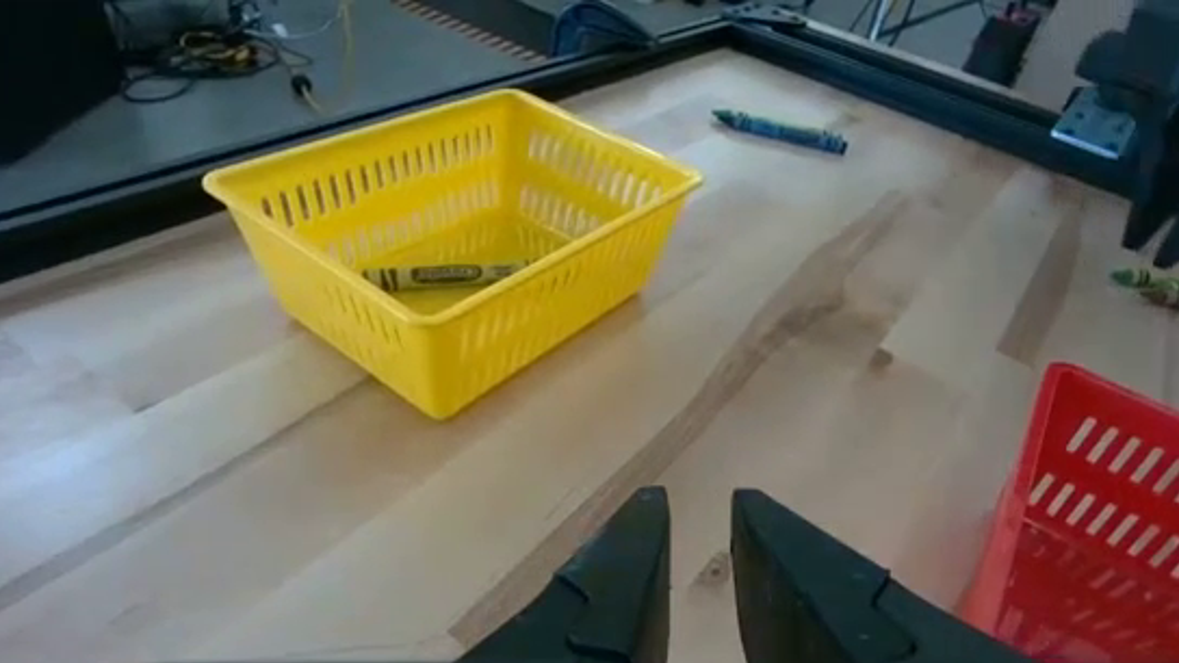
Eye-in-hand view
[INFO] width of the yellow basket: 0.15 m
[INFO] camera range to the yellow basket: 0.33 m
